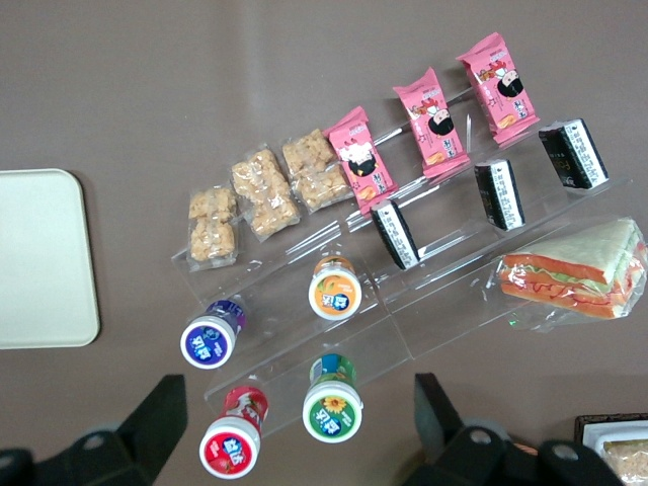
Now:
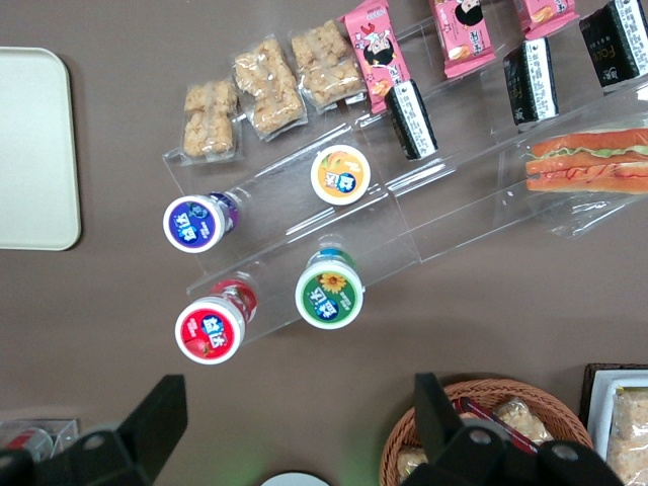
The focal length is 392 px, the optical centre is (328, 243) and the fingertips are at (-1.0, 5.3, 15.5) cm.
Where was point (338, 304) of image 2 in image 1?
[341, 421]
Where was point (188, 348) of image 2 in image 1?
[212, 467]
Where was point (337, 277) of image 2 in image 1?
[338, 399]
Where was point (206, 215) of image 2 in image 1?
[218, 336]
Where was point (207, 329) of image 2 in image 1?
[227, 449]
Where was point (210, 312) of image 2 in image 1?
[229, 435]
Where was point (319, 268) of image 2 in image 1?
[322, 393]
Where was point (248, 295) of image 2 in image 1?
[260, 400]
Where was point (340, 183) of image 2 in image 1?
[335, 303]
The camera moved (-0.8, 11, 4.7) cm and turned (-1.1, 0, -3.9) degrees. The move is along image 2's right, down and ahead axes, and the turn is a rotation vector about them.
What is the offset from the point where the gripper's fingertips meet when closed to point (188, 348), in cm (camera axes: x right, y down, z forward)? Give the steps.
Match in image 1: (212, 467)
Lens distortion: small
With the camera's turn undone = (212, 467) rotated by (1.1, 0, 3.9) degrees = (199, 449)
Disparity in y = 449 - 348 = 101 px
Pixels from centre = 449 - 243 = 206 px
Depth = (focal length * move down - pixels from centre * move ahead) / disparity = (392 * 11 - 206 * 4.7) / 101 = (4312 - 968.2) / 101 = 3343.8 / 101 = 33.1 cm
Right of the camera ~ -11.9 cm
Down from the camera ~ 9.0 cm
Offset = (right, down, depth) - fingertips = (-11.9, 9.0, 33.1) - (-1.0, 5.3, 15.5) = (-10.9, 3.7, 17.6) cm
Between the fingers? no
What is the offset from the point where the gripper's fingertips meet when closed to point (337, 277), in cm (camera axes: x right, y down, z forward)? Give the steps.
Match in image 1: (338, 399)
Lens distortion: small
With the camera's turn undone = (338, 399) rotated by (1.1, 0, 3.9) degrees = (328, 391)
Disparity in y = 391 - 277 = 114 px
Pixels from centre = 391 - 243 = 148 px
Depth = (focal length * move down - pixels from centre * move ahead) / disparity = (392 * 11 - 148 * 4.7) / 114 = (4312 - 695.6) / 114 = 3616.4 / 114 = 31.7 cm
Right of the camera = (x - centre x) * depth / focal length = (337 - 328) * 31.7 / 392 = 0.7 cm
Down from the camera = (y - centre y) * depth / focal length = (277 - 243) * 31.7 / 392 = 2.7 cm
Offset = (right, down, depth) - fingertips = (0.7, 2.7, 31.7) - (-1.0, 5.3, 15.5) = (1.7, -2.6, 16.2) cm
Between the fingers? no
